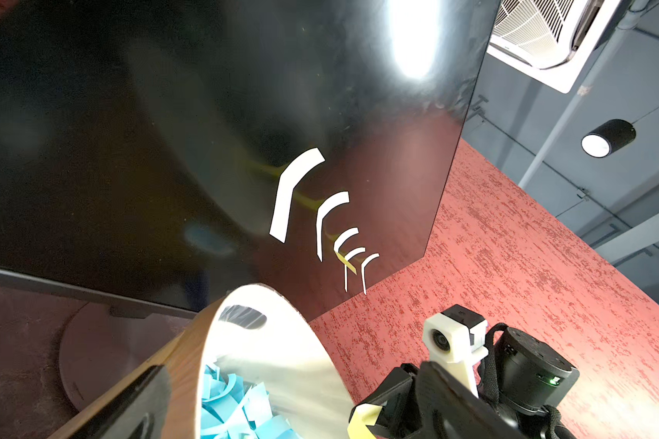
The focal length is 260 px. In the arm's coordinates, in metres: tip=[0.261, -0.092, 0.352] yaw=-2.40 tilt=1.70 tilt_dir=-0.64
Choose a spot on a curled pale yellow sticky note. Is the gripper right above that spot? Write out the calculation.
Curled pale yellow sticky note: at (366, 412)
Where the gripper would land: (204, 430)
Gap right in the image ≈ 0.160 m
Gap up in the image ≈ 0.120 m
Image right, in the arm's axes = (cos(yaw), sin(yaw)) = (cos(-2.40), sin(-2.40)) = (-0.737, -0.675)
Image up, in the arm's axes = (-sin(yaw), cos(yaw)) = (0.675, -0.737)
Move = gap right × image right + gap up × image up = 0.160 × (-0.737, -0.675) + 0.120 × (0.675, -0.737) = (-0.037, -0.196) m
Goal = tip + move = (0.261, -0.092) + (-0.037, -0.196) = (0.224, -0.288) m
Distance to move = √((-0.037)² + (-0.196)²) = 0.199 m
Lined up (within 0.02 m)? 0.199 ≥ 0.02, so no
